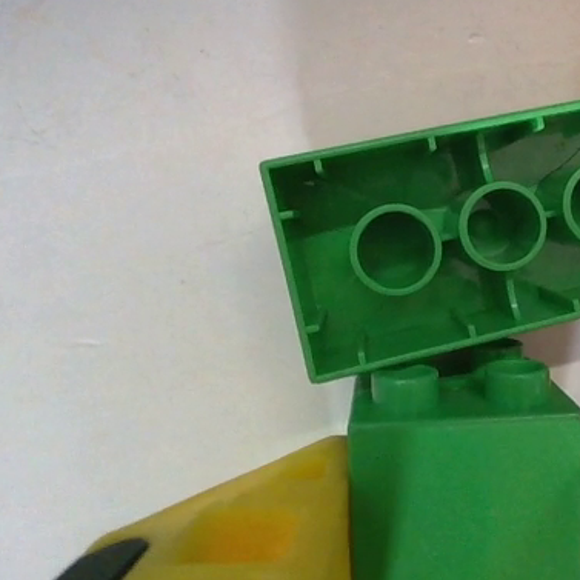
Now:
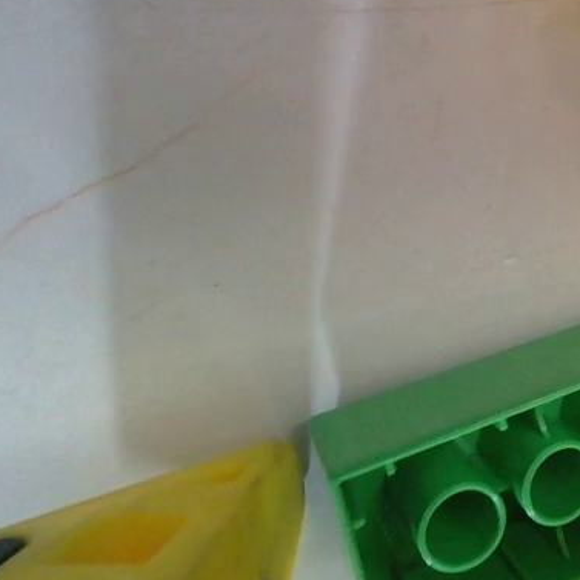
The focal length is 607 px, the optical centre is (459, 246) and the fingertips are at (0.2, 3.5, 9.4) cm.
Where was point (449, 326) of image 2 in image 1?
[419, 100]
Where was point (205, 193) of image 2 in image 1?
out of view
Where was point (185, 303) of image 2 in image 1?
[176, 65]
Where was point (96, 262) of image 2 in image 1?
[104, 26]
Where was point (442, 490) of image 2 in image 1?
[374, 207]
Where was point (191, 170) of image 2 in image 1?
out of view
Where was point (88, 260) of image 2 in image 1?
[98, 25]
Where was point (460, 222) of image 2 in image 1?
out of view
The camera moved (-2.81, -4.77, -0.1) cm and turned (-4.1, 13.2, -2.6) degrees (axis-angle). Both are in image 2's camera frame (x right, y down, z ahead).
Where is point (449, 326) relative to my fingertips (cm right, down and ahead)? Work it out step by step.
In image 1: (419, 100)
Lens distortion: small
With the camera's turn undone = (419, 100) rotated by (4.1, -13.2, 2.6) degrees = (280, 41)
Disparity in y = 41 - 326 = -285 px
Pixels from centre = 41 - 246 = -205 px
Depth = (focal length * move down - pixels from centre * move ahead) / disparity = (607 * (-4.77) - (-205) * (-0.1)) / (-285) = (-2895.39 - 20.5) / (-285) = -2915.89 / (-285) = 10.2 cm
Right of the camera = (x - centre x) * depth / focal length = (449 - 459) * 10.2 / 607 = -0.2 cm
Down from the camera = (y - centre y) * depth / focal length = (326 - 246) * 10.2 / 607 = 1.3 cm
From the fingertips = (right, down, depth) - fingertips = (-0.2, 1.3, 10.2) - (0.2, 3.5, 9.4) = (-0.4, -2.2, 0.8) cm
Would closing now pinch that exact spot? no
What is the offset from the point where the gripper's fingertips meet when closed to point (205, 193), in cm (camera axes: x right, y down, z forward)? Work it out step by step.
In image 1: out of view, so can't triangulate
Depth by eye ~ 8.5 cm
Right of the camera = (x - centre x) * depth / focal length = (205 - 459) * 8.5 / 607 = -3.6 cm
Down from the camera = (y - centre y) * depth / focal length = (193 - 246) * 8.5 / 607 = -0.7 cm
From the fingertips = (right, down, depth) - fingertips = (-3.6, -0.7, 8.5) - (0.2, 3.5, 9.4) = (-3.8, -4.2, -0.9) cm
Would closing now pinch that exact spot? no
